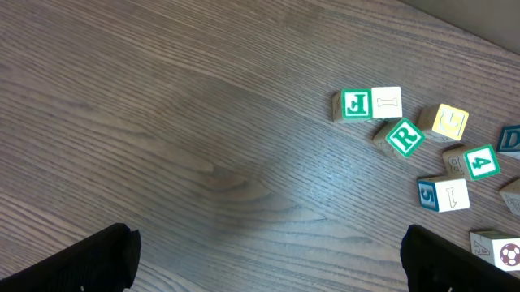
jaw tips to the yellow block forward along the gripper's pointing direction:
169 mm
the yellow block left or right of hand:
Right
